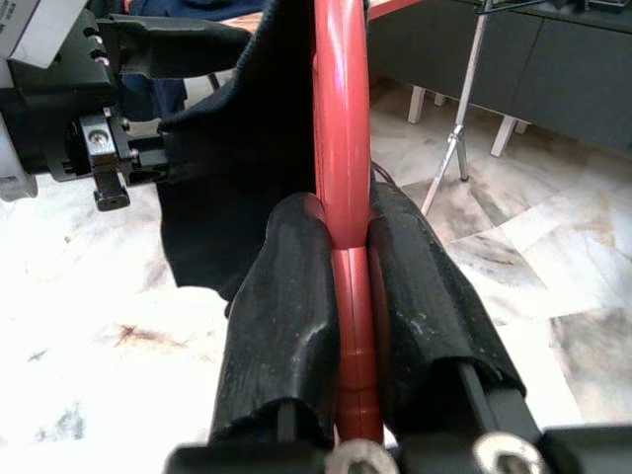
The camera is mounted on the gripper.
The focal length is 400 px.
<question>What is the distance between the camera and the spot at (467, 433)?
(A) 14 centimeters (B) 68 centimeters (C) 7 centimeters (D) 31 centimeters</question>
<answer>(C)</answer>
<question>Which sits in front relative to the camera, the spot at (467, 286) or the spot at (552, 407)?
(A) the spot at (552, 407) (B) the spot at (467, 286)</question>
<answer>(B)</answer>
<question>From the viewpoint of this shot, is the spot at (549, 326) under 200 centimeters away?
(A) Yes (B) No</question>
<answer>(A)</answer>
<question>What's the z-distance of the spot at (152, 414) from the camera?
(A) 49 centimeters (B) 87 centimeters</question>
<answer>(B)</answer>
